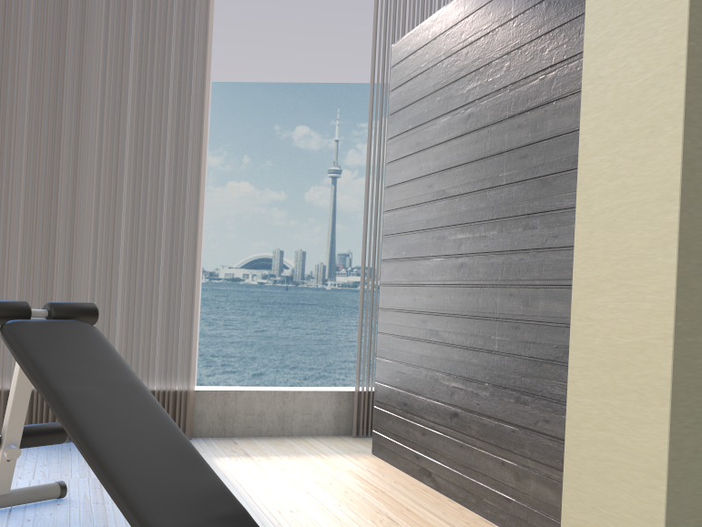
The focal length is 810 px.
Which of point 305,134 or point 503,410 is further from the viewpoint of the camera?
point 305,134

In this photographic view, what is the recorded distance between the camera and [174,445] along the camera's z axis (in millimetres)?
2425

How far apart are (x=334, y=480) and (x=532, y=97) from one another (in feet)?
6.02

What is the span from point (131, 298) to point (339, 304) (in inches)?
1175

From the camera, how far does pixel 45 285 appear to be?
13.5 ft

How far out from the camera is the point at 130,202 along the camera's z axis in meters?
4.26

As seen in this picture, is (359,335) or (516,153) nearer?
(516,153)

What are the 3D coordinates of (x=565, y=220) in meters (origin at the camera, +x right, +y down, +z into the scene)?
(0.71, -0.14, 2.63)

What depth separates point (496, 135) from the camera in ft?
10.2

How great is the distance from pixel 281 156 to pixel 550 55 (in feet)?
107

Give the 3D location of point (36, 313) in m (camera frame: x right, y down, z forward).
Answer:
(-1.06, 0.17, 2.77)

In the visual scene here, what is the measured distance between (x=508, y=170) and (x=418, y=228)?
84 centimetres

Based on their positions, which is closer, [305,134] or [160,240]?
[160,240]

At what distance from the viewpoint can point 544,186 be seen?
2767 mm

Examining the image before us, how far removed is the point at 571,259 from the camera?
2.59 m

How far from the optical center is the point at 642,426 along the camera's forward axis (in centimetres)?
92

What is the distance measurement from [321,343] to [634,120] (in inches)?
1314

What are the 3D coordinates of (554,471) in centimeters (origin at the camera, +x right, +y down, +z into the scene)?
(66, 68, 260)

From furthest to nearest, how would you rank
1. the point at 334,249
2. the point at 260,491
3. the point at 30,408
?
the point at 334,249 → the point at 30,408 → the point at 260,491

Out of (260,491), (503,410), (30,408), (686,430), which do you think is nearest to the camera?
(686,430)

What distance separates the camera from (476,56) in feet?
10.9

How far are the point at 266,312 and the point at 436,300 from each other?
31.4 meters

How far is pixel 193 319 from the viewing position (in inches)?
171
